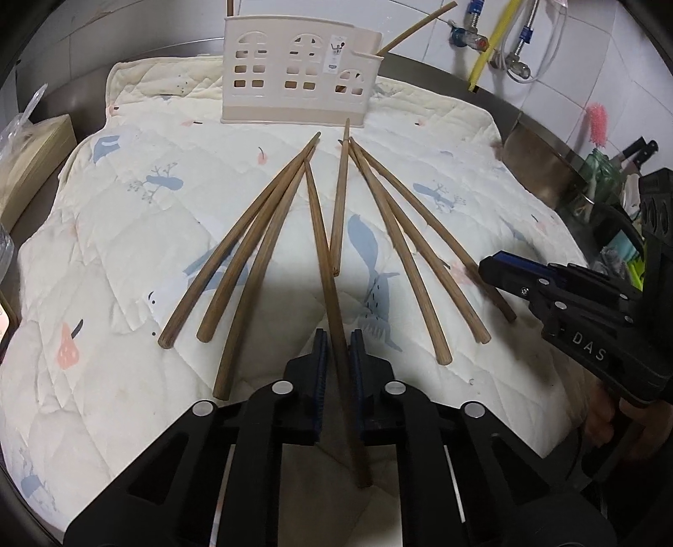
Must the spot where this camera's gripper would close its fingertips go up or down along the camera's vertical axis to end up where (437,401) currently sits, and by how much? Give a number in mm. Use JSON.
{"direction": "down", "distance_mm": 34}

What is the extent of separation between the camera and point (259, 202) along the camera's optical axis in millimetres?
177

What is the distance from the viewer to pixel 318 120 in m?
0.289

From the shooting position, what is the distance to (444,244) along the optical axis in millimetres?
194

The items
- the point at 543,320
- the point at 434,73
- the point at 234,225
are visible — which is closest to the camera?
the point at 543,320

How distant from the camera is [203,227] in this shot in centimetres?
15.8

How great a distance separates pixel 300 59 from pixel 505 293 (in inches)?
12.36

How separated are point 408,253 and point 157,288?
0.162 m

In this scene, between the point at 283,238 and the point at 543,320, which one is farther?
the point at 283,238

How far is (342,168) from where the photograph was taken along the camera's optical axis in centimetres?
22.7

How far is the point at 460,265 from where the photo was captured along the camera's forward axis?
18.3 centimetres

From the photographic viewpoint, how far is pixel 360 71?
9.64 inches

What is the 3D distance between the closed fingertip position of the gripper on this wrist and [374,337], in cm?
1.9

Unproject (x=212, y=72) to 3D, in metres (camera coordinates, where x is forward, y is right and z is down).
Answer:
(0.255, -0.182, -0.287)

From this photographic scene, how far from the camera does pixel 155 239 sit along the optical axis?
0.143 meters

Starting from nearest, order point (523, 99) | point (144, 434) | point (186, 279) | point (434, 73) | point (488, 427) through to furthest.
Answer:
point (488, 427) → point (144, 434) → point (186, 279) → point (434, 73) → point (523, 99)

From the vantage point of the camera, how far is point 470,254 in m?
0.194

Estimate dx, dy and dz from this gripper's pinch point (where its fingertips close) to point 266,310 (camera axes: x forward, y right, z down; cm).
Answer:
(0.1, -3.8, -1.4)

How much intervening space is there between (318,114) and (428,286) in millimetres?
254

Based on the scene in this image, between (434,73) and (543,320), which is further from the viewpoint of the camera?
(434,73)

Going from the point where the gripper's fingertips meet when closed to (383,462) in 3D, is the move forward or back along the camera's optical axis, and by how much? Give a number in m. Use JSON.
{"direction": "back", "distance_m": 0.036}

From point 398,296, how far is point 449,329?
38 mm

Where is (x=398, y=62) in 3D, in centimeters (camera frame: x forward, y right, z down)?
(32.9, 10.3, -36.0)

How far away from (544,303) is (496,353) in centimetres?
5.1

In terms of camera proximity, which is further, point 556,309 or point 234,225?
point 234,225

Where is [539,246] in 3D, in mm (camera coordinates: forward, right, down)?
(234, 232, -29)

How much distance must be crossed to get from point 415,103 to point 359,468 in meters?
0.507
